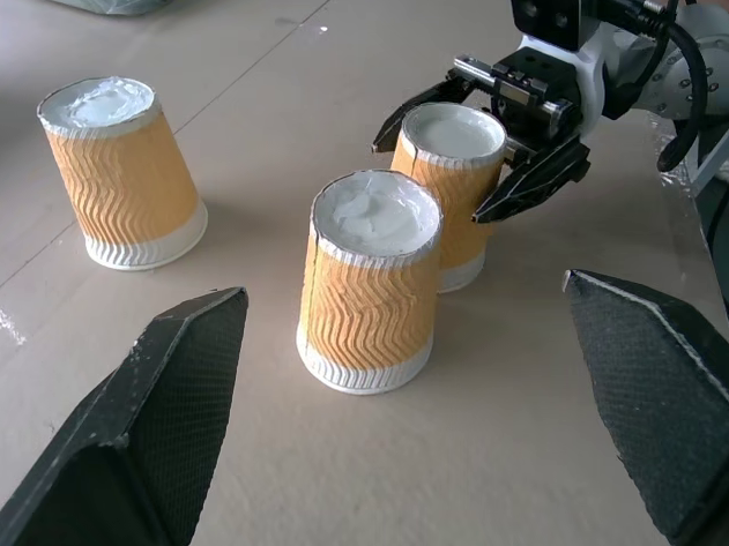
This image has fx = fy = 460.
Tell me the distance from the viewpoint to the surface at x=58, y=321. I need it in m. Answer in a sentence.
Relative to the camera, the surface at x=58, y=321 sits at a depth of 0.228 meters.
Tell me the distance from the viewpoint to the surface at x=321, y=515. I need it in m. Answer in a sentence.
Relative to the camera, the surface at x=321, y=515 sits at a depth of 0.179 meters.
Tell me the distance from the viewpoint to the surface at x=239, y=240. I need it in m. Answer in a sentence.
Relative to the camera, the surface at x=239, y=240 sits at a depth of 0.273 meters.
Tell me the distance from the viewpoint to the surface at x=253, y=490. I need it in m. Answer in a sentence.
Relative to the camera, the surface at x=253, y=490 sits at a depth of 0.183 meters.
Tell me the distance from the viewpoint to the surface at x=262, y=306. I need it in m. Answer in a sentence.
Relative to the camera, the surface at x=262, y=306 sits at a depth of 0.243 meters.
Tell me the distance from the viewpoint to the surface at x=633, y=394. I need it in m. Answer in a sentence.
Relative to the camera, the surface at x=633, y=394 sits at a depth of 0.077 meters.
